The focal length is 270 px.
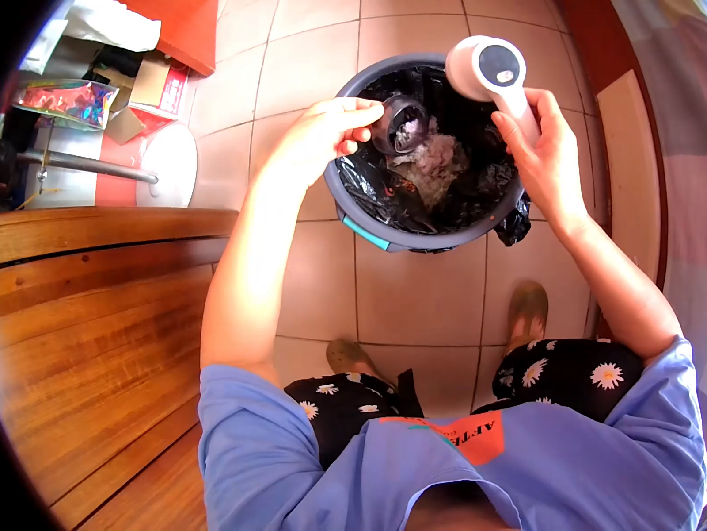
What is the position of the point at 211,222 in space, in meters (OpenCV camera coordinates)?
(-0.298, -0.087, 0.505)

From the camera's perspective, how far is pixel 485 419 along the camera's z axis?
252 mm

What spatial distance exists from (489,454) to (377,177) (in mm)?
383

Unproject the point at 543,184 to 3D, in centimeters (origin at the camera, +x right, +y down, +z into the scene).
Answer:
(16.1, -7.1, 18.4)

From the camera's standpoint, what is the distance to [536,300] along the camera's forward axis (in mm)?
505

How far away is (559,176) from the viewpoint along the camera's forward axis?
0.173m

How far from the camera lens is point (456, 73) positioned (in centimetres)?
21.1

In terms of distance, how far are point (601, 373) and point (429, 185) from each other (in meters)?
0.378

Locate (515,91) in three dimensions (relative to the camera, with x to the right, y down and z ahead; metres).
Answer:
(0.147, -0.166, 0.183)

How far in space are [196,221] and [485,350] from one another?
720mm

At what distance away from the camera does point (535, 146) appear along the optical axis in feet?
0.645

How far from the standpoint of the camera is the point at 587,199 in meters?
0.469

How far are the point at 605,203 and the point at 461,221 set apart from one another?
519 millimetres

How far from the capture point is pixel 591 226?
0.178 meters

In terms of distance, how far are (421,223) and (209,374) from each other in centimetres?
30.7

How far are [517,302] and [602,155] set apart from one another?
450mm

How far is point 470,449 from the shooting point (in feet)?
0.724

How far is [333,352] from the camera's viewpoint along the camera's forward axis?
2.098 feet
